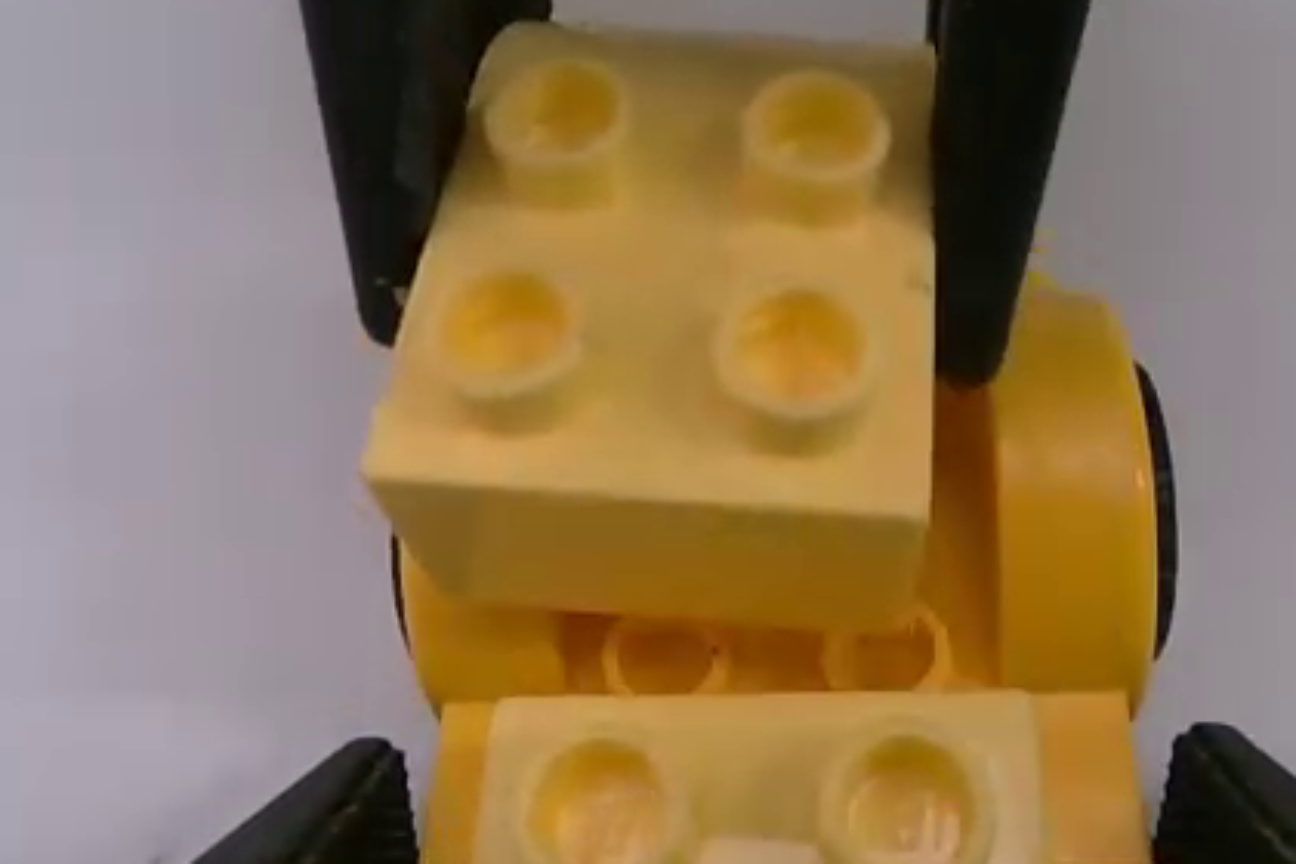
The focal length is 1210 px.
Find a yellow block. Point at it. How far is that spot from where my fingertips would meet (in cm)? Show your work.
Where the fingertips would meet: pixel (794, 801), depth ≈ 9.5 cm
Yellow block: pixel (655, 411), depth ≈ 6.8 cm
Ahead = object depth − fingertip depth = 6.8 − 9.5 = -2.7 cm
Right of the fingertips ≈ -0.8 cm
Down from the fingertips ≈ -3.2 cm
Distance = √(ahead² + right² + down²) = √((-2.7)² + (-0.8)² + (-3.2)²) = 4.3 cm
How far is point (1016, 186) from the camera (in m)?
0.072
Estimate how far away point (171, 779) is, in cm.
10.8
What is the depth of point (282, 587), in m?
0.118
